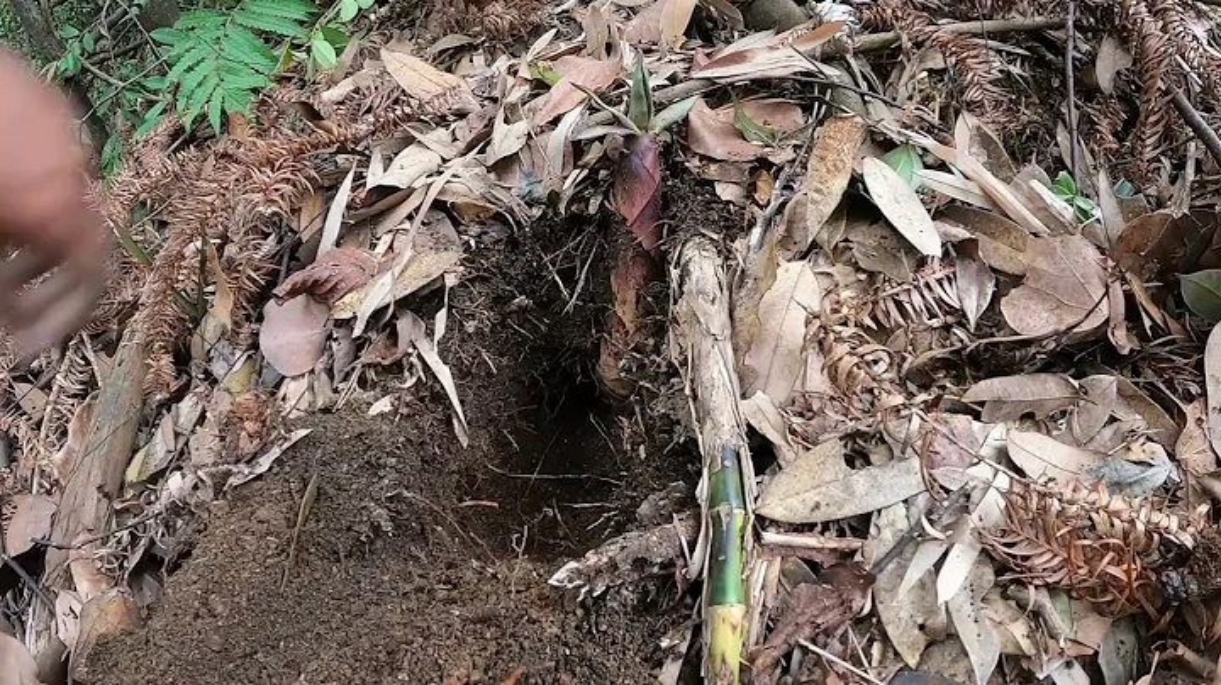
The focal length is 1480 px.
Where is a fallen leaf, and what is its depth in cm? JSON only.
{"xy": [838, 492], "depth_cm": 90.6}
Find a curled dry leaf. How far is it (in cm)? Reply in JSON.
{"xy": [782, 331], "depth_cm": 97.8}
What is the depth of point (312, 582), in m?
0.93
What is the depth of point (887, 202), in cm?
102.8
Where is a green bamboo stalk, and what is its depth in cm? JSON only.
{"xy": [724, 568], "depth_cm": 86.8}
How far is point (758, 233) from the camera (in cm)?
103.5
